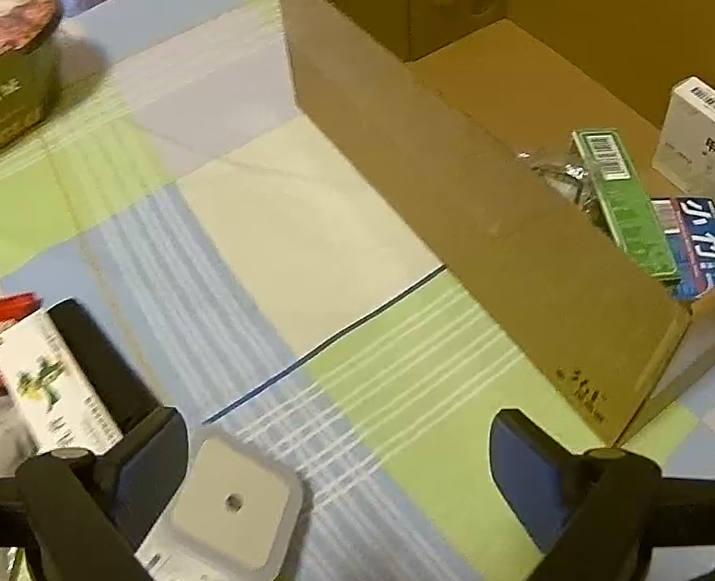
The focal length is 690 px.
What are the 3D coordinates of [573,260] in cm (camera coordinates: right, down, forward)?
(9.2, -1.2, 28.3)

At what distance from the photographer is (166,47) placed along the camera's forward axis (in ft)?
1.81

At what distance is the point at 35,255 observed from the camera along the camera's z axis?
41.6cm

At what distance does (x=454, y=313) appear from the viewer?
0.40m

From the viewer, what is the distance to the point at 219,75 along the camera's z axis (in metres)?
0.53

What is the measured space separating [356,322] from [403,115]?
11.9 cm

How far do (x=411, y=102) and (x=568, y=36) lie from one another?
231 millimetres

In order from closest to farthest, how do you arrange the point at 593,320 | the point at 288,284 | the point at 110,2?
1. the point at 593,320
2. the point at 288,284
3. the point at 110,2

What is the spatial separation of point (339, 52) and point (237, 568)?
28.3cm

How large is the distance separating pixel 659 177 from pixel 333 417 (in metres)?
0.28

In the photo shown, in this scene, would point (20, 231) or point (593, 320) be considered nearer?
point (593, 320)

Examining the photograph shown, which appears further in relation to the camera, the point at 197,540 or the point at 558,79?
the point at 558,79

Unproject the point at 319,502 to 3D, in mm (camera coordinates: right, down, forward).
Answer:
(-19, 104, 330)

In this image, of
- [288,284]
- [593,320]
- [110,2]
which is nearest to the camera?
[593,320]

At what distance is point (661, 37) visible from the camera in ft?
1.38

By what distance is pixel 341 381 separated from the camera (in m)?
0.37

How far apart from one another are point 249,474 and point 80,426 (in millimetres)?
89

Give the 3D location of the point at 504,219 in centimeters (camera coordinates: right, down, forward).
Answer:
(6.9, -3.3, 31.8)

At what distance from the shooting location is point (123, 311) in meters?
0.40

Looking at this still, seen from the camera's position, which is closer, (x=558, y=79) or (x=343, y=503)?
(x=343, y=503)

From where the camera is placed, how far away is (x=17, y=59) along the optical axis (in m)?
0.44

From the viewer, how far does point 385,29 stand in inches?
18.64

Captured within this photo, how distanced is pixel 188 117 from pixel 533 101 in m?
0.26
